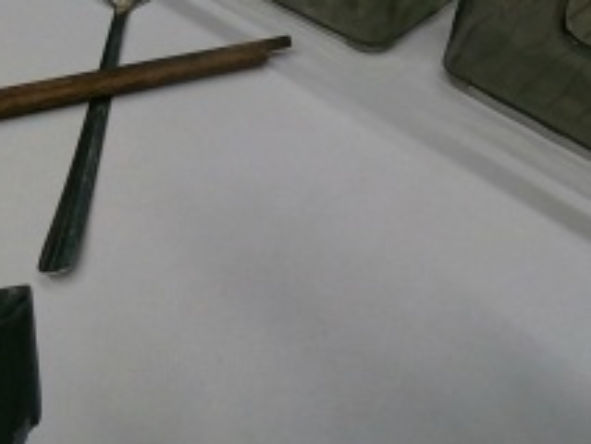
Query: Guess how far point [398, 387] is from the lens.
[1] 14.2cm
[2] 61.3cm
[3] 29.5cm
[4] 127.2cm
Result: 1
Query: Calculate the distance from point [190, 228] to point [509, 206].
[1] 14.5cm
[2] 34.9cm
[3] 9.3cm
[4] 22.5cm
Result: 3
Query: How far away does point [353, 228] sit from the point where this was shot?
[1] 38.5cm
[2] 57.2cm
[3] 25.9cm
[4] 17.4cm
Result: 4
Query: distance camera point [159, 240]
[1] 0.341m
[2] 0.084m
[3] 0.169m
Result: 3
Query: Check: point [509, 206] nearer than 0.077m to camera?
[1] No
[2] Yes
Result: 1
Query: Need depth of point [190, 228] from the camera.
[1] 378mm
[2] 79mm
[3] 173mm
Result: 3
